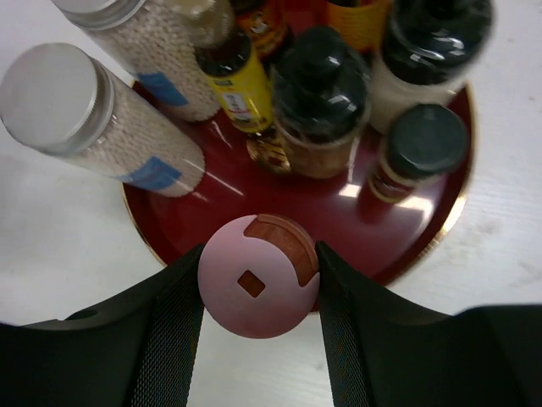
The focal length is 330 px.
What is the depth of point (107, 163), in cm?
19.9
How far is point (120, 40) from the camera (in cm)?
19.6
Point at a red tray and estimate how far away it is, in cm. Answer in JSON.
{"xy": [381, 237], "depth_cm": 27.3}
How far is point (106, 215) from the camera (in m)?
0.323
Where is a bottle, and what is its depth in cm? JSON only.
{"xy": [435, 40], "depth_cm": 17.4}
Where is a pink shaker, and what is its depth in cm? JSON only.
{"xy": [258, 275], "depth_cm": 11.2}
